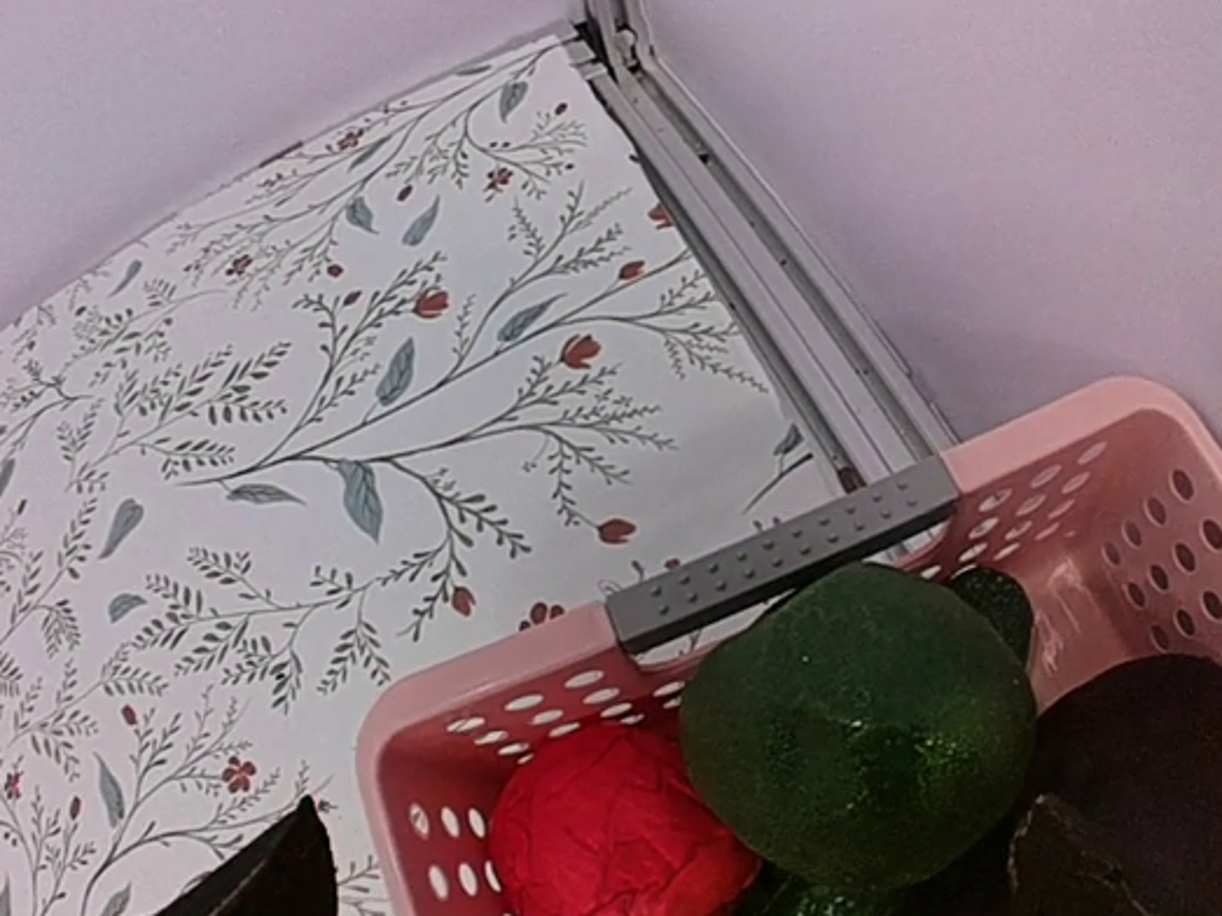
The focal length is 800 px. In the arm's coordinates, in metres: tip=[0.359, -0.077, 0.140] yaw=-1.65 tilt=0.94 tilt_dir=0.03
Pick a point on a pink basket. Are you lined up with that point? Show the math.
Pink basket: pixel (1125, 421)
Where the gripper would land if it went straight down: (718, 851)
Gap right in the picture: about 0.102 m
Gap up in the picture: about 0.084 m
Picture right, in the arm's axes = (cos(yaw), sin(yaw)) = (cos(-1.65), sin(-1.65)) = (-0.079, -0.997)
Picture up, in the arm's axes = (-sin(yaw), cos(yaw)) = (0.997, -0.079)
Move = gap right * picture right + gap up * picture up = 0.102 * (-0.079, -0.997) + 0.084 * (0.997, -0.079) = (0.076, -0.108) m
Target = tip + move = (0.359, -0.077) + (0.076, -0.108) = (0.435, -0.185) m
Length of the move = sqrt(0.076^2 + (-0.108)^2) = 0.132 m
Lined up (within 0.02 m)? 0.132 >= 0.02, so no
